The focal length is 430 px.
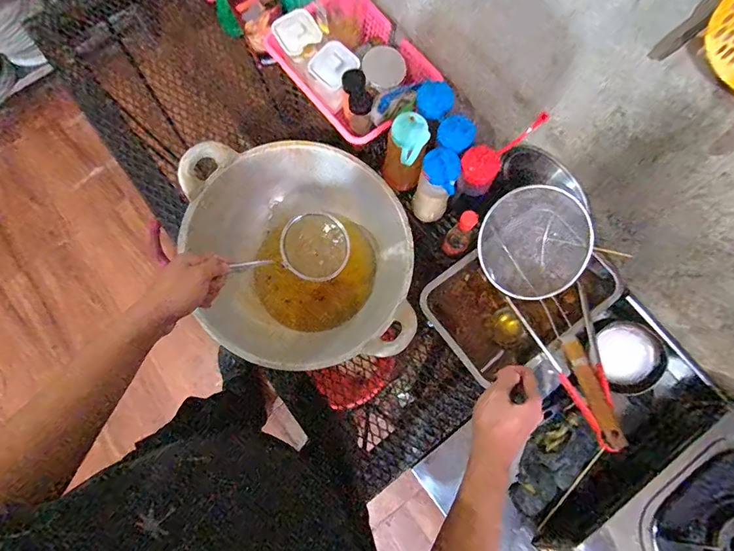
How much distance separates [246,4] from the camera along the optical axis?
0.772 metres

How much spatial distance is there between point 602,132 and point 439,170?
0.780 ft

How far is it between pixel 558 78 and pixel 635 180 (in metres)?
0.187

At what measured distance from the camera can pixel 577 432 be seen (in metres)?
0.693

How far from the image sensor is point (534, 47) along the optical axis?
632 mm

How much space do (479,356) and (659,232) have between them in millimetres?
343

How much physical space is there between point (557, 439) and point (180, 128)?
0.914 meters

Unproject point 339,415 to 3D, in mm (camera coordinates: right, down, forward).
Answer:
(-48, 243, 746)

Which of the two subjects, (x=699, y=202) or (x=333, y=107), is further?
(x=333, y=107)

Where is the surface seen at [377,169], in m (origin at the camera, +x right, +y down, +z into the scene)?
(0.022, -0.212, 0.861)

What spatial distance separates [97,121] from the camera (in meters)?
0.866

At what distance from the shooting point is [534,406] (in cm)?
52.4

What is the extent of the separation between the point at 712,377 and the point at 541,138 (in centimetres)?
49.5

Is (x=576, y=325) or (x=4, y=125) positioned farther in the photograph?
(x=4, y=125)

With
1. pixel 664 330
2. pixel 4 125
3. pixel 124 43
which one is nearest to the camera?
pixel 664 330

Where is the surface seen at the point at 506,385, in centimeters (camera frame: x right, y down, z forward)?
(17.5, 13.8, 53.9)

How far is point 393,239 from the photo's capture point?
2.498 feet

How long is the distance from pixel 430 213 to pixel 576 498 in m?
0.525

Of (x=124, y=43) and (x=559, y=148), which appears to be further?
(x=124, y=43)

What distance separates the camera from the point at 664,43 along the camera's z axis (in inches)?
18.79

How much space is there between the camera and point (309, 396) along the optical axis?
0.744 metres

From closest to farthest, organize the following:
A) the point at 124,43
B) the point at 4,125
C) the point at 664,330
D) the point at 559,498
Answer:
the point at 559,498, the point at 664,330, the point at 124,43, the point at 4,125

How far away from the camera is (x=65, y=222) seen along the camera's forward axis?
1677 mm
